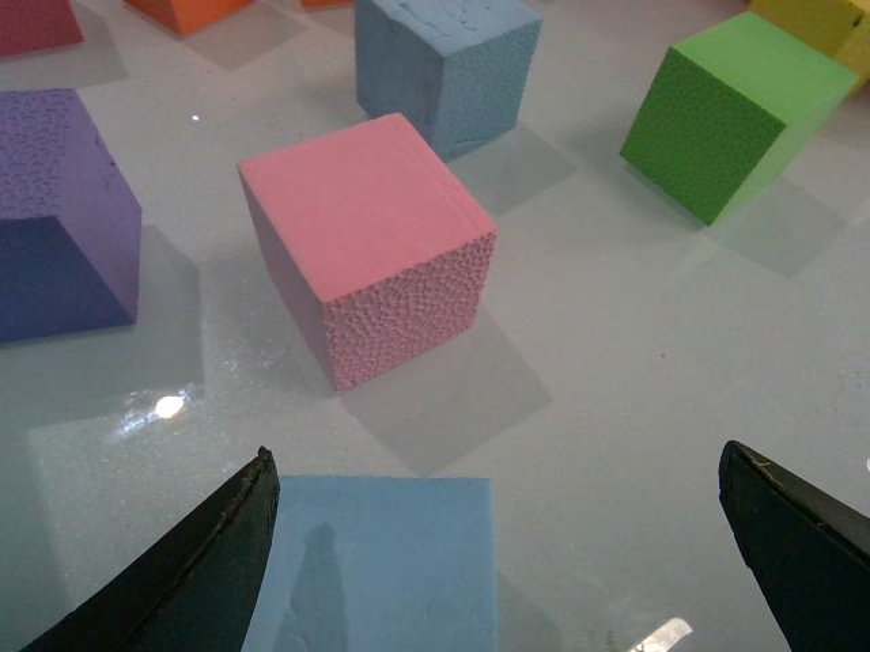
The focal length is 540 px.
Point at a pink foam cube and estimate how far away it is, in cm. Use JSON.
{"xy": [369, 245], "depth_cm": 15.6}
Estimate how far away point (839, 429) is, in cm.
21.4
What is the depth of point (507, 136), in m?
0.285
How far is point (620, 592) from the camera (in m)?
0.174
